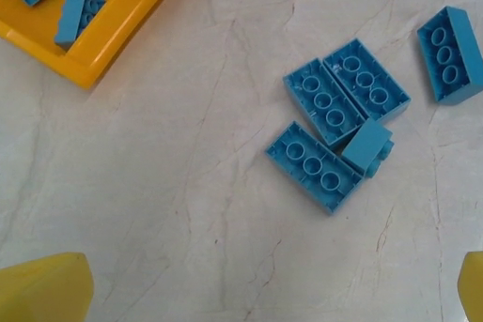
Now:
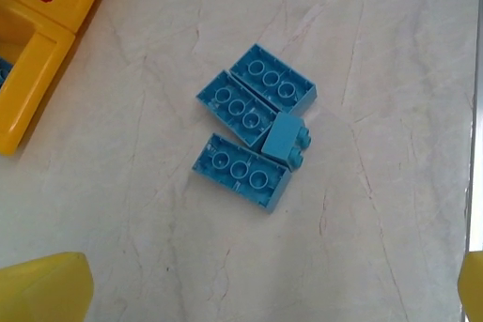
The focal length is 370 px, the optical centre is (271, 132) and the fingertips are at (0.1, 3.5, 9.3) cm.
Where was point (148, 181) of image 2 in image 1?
[213, 149]
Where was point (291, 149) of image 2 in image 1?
[372, 160]
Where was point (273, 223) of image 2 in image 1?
[331, 226]
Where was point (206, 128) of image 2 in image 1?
[283, 111]
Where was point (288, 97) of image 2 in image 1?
[378, 103]
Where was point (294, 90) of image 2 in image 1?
[387, 98]
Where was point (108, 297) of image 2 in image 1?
[153, 251]
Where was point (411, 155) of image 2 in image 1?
out of view
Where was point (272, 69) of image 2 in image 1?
[367, 69]
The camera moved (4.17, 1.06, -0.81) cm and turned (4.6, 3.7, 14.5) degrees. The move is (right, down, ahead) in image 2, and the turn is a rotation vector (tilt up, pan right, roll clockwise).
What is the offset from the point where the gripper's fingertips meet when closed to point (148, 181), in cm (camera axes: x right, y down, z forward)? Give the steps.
Same point in image 1: (213, 149)
Lens distortion: small
Corrected for the turn = (213, 149) rotated by (-4.6, -3.7, -14.5) degrees = (198, 196)
Disparity in x = 198 - 148 = 50 px
Pixels from centre = 198 - 271 = -73 px
Depth = (focal length × move right - pixels from centre × move ahead) / disparity = (370 × 4.17 - (-73) × (-0.81)) / 50 = (1542.9 - 59.13) / 50 = 1483.77 / 50 = 29.7 cm
Right of the camera ≈ -10.0 cm
Down from the camera ≈ 3.9 cm
Offset = (right, down, depth) - fingertips = (-10.0, 3.9, 29.7) - (0.1, 3.5, 9.3) = (-10.1, 0.4, 20.4) cm
Between the fingers? no
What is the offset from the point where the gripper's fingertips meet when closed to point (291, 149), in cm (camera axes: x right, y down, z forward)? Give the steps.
Same point in image 1: (372, 160)
Lens distortion: small
Corrected for the turn = (372, 160) rotated by (-4.6, -3.7, -14.5) degrees = (355, 166)
Disparity in x = 355 - 291 = 64 px
Pixels from centre = 355 - 271 = 84 px
Depth = (focal length × move right - pixels from centre × move ahead) / disparity = (370 × 4.17 - 84 × (-0.81)) / 64 = (1542.9 - (-68.04)) / 64 = 1610.94 / 64 = 25.2 cm
Right of the camera = (x - centre x) × depth / focal length = (291 - 271) × 25.2 / 370 = 1.4 cm
Down from the camera = (y - centre y) × depth / focal length = (149 - 132) × 25.2 / 370 = 1.2 cm
Offset = (right, down, depth) - fingertips = (1.4, 1.2, 25.2) - (0.1, 3.5, 9.3) = (1.3, -2.3, 15.9) cm
Between the fingers? no
